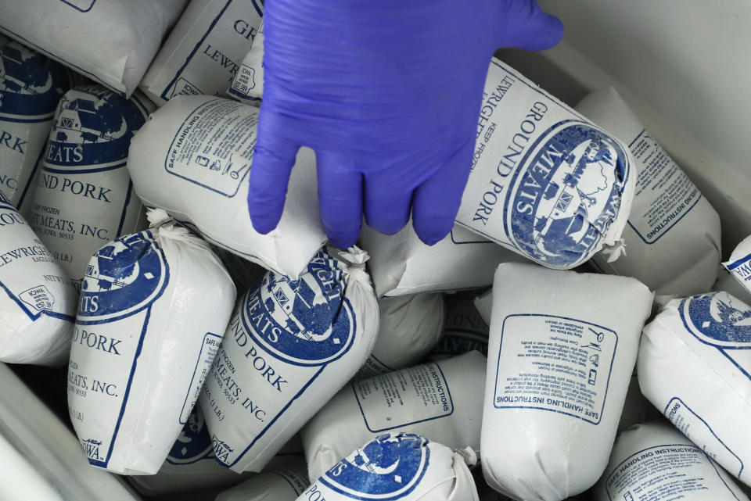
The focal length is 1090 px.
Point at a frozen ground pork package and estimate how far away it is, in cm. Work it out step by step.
Location: (143, 344)
Endpoints: (110, 470), (174, 222)
Apparent size = √((174 - 110)² + (470 - 222)²) = 256 px
Physical size ≈ 15.0 cm
Depth = focal length · physical size / apparent size = 1090 · 15.0 / 256 = 63.9 cm
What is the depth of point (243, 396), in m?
0.66
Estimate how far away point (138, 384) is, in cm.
62.9
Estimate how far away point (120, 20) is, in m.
0.71
